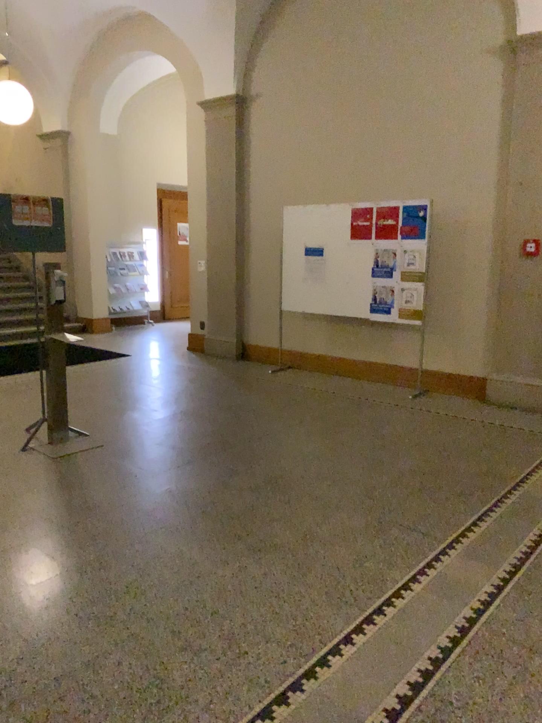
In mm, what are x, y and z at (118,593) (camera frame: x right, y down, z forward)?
(-638, 1010, 2527)

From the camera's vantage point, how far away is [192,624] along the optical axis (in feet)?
7.65

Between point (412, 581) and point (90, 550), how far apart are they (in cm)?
151

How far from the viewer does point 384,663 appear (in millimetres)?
2119

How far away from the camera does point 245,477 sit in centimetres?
382

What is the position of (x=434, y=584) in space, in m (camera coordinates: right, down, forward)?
(0.72, 1.01, 2.63)

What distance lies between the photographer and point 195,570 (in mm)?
2711

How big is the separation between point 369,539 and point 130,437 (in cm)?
217

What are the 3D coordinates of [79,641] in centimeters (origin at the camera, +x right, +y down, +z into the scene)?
(-71, 107, 222)

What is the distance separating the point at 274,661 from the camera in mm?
2131

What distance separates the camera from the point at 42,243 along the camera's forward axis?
443cm

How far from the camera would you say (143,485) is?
3.66 meters

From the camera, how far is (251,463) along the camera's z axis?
4070 millimetres

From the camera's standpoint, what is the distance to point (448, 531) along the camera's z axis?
3092 millimetres

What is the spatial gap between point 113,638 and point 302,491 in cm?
159

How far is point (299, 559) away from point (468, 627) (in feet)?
2.64

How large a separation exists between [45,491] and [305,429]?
2.04 meters
